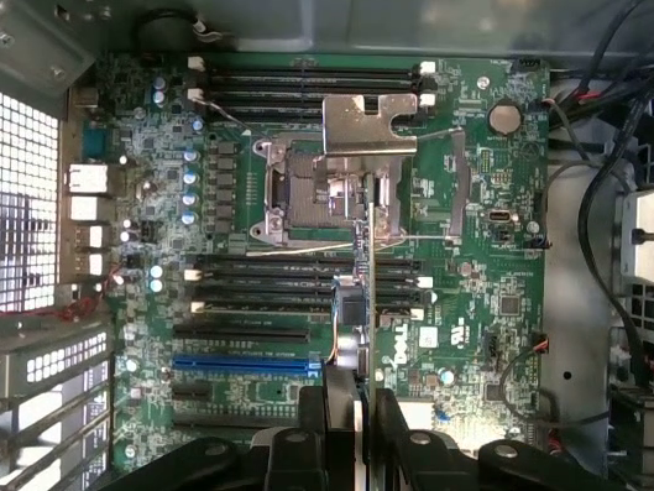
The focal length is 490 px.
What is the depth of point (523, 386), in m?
0.317
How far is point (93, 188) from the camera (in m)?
0.296
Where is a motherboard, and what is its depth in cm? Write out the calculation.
Location: (233, 296)
Edges: (111, 262), (543, 258)
Size in the image = √((543 - 111)² + (262 - 258)²) = 432 px
Real size ≈ 28.5 cm
Depth = focal length × real size / size in the image = 490 × 28.5 / 432 = 32.3 cm
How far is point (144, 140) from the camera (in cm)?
32.4
